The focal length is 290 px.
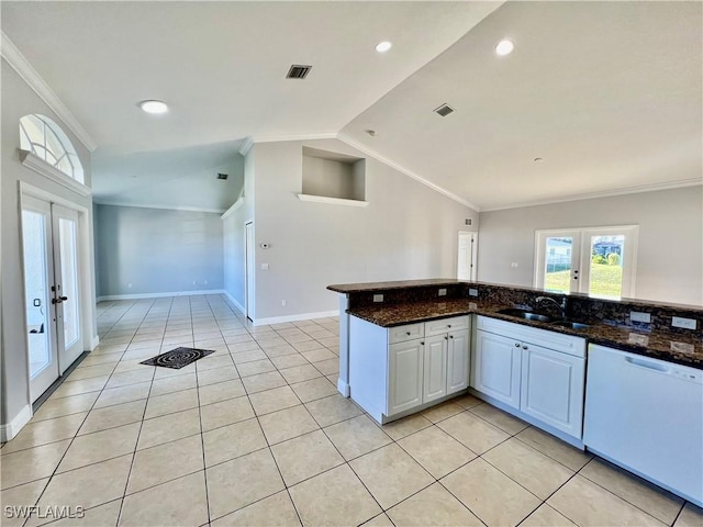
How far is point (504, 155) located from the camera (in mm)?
5309

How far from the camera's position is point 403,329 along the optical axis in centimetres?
234

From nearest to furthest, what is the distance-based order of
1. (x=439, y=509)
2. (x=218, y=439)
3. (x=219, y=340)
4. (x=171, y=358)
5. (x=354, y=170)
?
1. (x=439, y=509)
2. (x=218, y=439)
3. (x=171, y=358)
4. (x=219, y=340)
5. (x=354, y=170)

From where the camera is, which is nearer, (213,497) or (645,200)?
(213,497)

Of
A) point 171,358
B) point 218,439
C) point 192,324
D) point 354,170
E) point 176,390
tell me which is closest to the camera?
point 218,439

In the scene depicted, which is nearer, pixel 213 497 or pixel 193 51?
pixel 213 497

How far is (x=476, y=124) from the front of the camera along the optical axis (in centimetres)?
456

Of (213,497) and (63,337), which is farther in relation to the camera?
(63,337)

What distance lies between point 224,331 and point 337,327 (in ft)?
6.57

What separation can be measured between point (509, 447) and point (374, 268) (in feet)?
15.6

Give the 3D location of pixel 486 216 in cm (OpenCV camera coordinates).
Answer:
(412, -143, 877)

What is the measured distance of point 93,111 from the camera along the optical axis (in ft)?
9.96

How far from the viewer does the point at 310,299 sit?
5867 millimetres

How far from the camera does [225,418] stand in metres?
2.46

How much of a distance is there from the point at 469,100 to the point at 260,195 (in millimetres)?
3718

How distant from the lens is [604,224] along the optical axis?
250 inches

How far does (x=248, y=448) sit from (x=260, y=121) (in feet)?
13.8

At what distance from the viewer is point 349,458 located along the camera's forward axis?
198 cm

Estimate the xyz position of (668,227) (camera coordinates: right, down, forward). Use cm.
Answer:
(610, -69, 550)

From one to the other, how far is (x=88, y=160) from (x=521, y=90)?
580 centimetres

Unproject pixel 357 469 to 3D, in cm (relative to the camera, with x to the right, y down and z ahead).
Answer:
(4, 136, 189)

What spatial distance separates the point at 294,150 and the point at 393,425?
4.96 metres

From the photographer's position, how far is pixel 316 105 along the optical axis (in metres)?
4.14
